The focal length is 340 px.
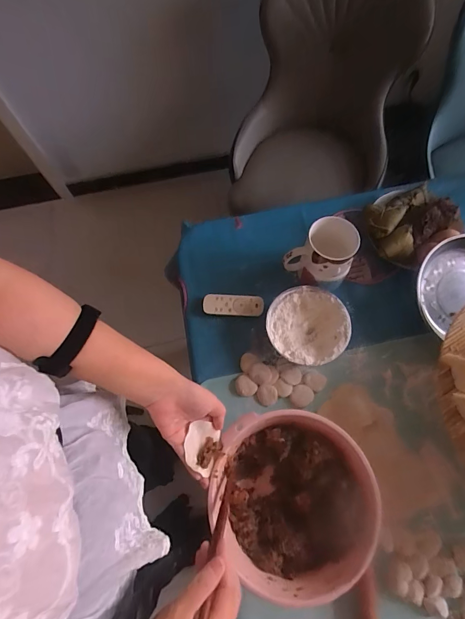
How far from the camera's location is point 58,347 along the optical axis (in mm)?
362

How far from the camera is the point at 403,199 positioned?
24.43 inches

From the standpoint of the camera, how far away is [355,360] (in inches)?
23.14

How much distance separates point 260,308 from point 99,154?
1.12m

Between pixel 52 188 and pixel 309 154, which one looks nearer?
pixel 309 154

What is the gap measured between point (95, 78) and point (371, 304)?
945 mm

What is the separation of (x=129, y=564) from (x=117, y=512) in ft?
0.15

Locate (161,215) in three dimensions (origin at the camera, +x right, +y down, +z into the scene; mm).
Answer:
(-355, -476, 1716)

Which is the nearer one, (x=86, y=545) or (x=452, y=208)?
(x=86, y=545)

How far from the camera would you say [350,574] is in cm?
41.7

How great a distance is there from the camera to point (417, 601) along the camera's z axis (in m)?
0.45

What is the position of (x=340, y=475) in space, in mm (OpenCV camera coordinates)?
(150, 231, 475)

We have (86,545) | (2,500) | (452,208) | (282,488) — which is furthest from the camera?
(452,208)

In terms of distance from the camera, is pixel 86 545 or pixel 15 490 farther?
pixel 86 545

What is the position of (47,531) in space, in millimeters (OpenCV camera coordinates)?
(-117, 140, 225)

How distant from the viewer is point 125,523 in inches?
14.51

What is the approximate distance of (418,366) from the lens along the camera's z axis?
1.868 feet

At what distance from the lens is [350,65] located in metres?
0.94

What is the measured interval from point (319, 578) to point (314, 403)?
0.739ft

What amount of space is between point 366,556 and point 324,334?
309 millimetres

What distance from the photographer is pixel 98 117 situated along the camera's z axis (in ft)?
3.69

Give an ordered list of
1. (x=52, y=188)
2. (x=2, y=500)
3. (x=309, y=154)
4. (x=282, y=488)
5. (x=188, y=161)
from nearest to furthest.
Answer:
1. (x=2, y=500)
2. (x=282, y=488)
3. (x=309, y=154)
4. (x=188, y=161)
5. (x=52, y=188)

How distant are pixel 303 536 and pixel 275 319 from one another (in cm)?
31.5
